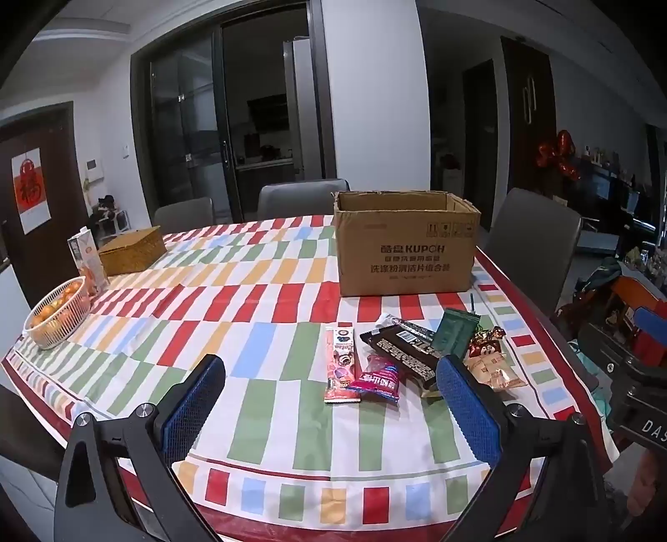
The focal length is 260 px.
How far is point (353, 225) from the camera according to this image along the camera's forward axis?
1.209 feet

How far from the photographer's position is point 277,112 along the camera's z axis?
9.549 ft

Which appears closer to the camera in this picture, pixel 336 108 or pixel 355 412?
pixel 355 412

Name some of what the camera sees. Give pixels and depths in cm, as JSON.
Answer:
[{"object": "long pink packet", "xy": [342, 365], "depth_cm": 30.0}, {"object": "woven box", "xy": [131, 250], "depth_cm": 59.7}, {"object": "small red-pink bag", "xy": [377, 380], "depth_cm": 25.5}, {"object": "dark chocolate-coloured packet", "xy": [402, 348], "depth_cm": 27.9}, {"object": "open cardboard box", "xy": [407, 246], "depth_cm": 38.0}, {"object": "green packet", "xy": [455, 334], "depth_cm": 29.7}]

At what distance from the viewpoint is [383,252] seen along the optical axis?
389 mm

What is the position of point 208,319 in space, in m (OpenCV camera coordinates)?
(-0.215, 0.063, 0.414)

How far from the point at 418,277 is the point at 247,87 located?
3807 mm

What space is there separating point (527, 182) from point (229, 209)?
2.87 metres

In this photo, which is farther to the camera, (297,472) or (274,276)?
(274,276)

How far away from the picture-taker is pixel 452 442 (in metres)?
0.20

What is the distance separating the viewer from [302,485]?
0.18 meters

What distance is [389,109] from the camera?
1.25 m

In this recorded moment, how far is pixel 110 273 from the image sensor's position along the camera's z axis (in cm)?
63.8

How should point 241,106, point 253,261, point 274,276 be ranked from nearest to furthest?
point 274,276, point 253,261, point 241,106

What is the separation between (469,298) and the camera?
1.329ft

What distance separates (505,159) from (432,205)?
246.8cm

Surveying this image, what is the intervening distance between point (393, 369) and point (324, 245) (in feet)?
1.40

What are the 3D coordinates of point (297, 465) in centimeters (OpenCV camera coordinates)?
(-3.1, 17.5, 20.1)
